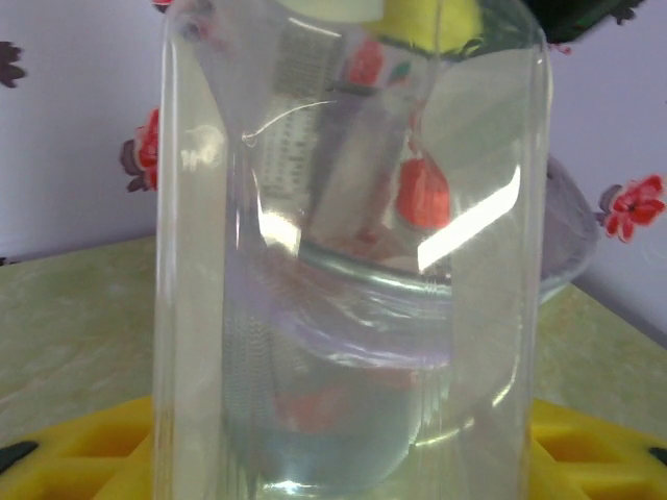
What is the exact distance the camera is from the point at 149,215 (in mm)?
570

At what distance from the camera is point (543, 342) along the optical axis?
0.56 meters

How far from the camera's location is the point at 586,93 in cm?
67.4

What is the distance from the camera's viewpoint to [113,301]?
1.529 feet

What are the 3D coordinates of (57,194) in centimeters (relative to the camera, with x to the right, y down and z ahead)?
(-32.7, -6.6, 48.1)

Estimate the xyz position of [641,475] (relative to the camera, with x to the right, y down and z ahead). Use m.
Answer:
(0.043, 0.031, 0.056)

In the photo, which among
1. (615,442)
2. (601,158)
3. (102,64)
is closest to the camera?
(615,442)

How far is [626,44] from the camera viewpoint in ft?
2.03

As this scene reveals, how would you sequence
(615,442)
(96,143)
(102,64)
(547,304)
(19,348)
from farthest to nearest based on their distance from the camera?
1. (547,304)
2. (96,143)
3. (102,64)
4. (19,348)
5. (615,442)

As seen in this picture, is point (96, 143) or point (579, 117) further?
point (579, 117)

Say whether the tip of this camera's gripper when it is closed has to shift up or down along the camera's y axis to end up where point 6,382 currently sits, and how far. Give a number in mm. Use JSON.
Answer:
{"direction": "down", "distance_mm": 92}

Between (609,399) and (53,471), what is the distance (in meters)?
0.61

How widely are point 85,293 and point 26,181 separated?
0.14m

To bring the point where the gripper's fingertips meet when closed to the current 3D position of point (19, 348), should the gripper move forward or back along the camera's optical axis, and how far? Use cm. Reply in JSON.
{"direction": "forward", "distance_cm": 30.2}

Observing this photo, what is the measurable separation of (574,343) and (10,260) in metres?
0.75

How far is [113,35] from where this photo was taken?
0.42 m

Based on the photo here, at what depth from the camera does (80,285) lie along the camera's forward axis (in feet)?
1.55

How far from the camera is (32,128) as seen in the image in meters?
0.43

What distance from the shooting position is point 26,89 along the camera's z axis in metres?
0.41

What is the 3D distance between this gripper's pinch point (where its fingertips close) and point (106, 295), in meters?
0.46

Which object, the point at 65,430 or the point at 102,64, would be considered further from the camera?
the point at 102,64

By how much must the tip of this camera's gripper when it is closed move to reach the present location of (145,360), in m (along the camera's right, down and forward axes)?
(-0.193, 0.084, 0.321)

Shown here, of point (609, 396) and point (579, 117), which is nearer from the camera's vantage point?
point (609, 396)

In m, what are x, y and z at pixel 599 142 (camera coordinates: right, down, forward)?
(0.443, -0.179, 0.675)

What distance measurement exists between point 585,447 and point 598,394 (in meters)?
0.55

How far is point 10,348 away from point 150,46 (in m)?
0.35

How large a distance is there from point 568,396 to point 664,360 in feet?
0.70
